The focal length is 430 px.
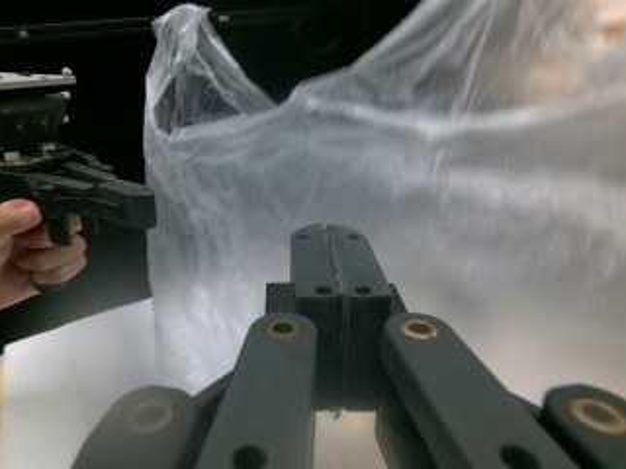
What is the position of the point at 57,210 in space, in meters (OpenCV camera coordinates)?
(-0.167, -0.016, 0.267)

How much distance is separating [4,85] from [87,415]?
0.316 metres

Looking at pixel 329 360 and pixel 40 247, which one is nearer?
pixel 329 360

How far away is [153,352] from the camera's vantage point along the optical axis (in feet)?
1.601

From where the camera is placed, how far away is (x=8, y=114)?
26.9cm

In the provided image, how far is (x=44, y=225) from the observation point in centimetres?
29.4

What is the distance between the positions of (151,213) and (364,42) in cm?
118.0

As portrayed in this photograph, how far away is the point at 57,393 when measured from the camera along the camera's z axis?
0.436m

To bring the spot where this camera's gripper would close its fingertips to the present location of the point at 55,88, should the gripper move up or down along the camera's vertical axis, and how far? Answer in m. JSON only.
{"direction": "up", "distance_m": 0.121}

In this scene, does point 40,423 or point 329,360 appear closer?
point 329,360

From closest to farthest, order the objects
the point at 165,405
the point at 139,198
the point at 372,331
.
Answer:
the point at 165,405
the point at 372,331
the point at 139,198

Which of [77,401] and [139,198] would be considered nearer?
[139,198]

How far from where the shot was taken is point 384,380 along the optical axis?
0.254 feet

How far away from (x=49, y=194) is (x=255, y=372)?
0.262 meters

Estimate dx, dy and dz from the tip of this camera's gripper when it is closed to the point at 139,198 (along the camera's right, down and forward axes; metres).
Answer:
(-0.114, -0.030, 0.156)

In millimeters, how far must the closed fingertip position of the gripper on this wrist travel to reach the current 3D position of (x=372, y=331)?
36

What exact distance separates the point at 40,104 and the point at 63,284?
0.139 m

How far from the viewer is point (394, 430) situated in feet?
0.226

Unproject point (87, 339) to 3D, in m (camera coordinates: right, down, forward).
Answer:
(-0.284, 0.131, 0.515)

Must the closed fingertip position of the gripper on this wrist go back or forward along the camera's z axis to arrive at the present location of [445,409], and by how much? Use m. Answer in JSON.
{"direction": "back", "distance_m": 0.059}

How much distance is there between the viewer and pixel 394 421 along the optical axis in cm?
7.0

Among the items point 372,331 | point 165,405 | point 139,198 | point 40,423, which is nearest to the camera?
point 165,405

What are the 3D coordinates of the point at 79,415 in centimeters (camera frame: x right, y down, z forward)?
(-23.5, 18.2, 41.1)

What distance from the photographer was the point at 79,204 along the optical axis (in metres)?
0.270

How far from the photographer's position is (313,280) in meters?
0.086

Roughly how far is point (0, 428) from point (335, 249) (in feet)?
1.535

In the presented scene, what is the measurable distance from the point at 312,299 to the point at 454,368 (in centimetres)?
2.8
